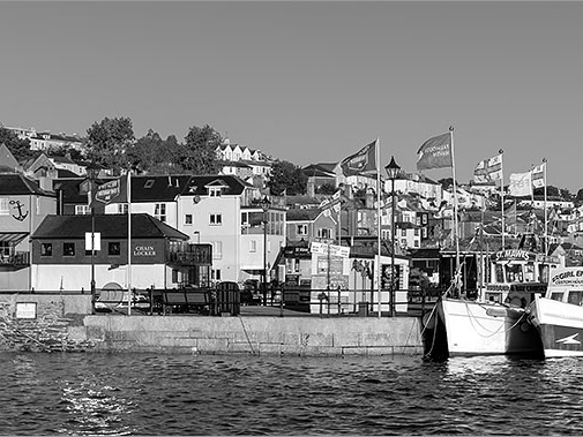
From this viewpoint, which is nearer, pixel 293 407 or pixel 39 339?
pixel 293 407

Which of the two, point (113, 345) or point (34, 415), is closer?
point (34, 415)

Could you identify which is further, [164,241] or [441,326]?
[164,241]

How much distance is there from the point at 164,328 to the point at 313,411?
43.4ft

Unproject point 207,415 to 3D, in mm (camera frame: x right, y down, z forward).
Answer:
(-2199, 5154, 31051)

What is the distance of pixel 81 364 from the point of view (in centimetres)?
4142

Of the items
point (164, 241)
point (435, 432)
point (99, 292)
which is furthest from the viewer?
point (164, 241)

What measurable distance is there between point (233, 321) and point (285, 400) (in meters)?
10.4

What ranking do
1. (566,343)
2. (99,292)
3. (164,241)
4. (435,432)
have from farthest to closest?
(164,241) → (99,292) → (566,343) → (435,432)

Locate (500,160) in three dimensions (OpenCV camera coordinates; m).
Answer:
(9.18, -2.54, 51.94)

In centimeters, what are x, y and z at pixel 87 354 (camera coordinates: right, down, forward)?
(-758, 505, 4424)

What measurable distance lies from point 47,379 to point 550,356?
18.0 m

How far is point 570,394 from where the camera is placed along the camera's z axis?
35.0m

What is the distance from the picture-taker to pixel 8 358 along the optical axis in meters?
43.2

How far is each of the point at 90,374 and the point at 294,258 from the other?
3081 centimetres

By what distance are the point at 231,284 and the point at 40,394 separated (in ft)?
78.1

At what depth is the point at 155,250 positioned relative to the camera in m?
74.9

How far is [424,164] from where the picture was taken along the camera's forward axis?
4760 cm

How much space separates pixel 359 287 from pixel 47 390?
60.5ft

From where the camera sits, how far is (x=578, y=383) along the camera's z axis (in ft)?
123

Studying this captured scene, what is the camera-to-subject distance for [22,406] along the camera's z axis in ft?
106

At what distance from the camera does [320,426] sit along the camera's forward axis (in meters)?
29.6

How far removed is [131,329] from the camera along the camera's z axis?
145 feet
